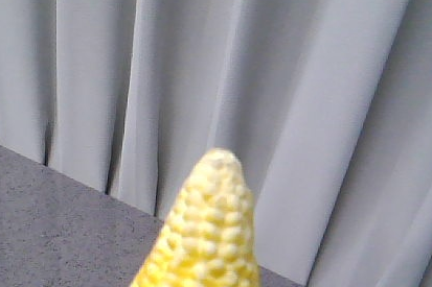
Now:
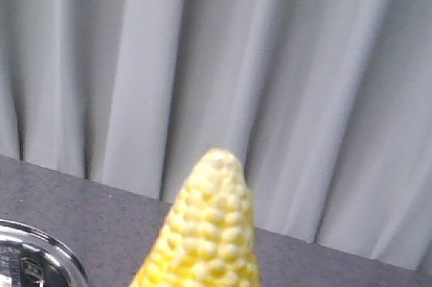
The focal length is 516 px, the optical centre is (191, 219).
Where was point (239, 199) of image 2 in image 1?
moved
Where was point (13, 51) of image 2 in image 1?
[166, 103]
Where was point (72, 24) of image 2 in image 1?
[240, 83]
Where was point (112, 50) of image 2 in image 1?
[279, 115]
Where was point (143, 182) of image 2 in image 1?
[289, 263]
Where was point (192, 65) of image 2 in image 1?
[377, 142]
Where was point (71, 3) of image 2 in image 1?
[243, 61]
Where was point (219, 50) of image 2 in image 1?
[414, 128]
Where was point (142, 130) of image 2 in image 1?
[300, 208]
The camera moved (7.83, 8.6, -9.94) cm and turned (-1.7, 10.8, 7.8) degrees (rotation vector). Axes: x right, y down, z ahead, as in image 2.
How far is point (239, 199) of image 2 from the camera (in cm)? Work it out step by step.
Match in image 1: it moved, so can't triangulate
Estimated depth ≈ 11.4 cm
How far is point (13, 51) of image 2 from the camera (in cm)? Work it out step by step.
Match in image 1: (166, 103)
Lens distortion: small
Corrected for the turn = (166, 103) rotated by (1.7, -10.8, -7.8) degrees = (49, 94)
Shift in y = 94 − 51 = 43 px
Pixels from centre = 94 − 219 = -125 px
Depth = (focal length × move down − pixels from centre × move ahead) / shift = (516 × 8.6 − (-125) × (-9.94)) / 43 = (4437.6 − 1242.5) / 43 = 3195.1 / 43 = 74.3 cm
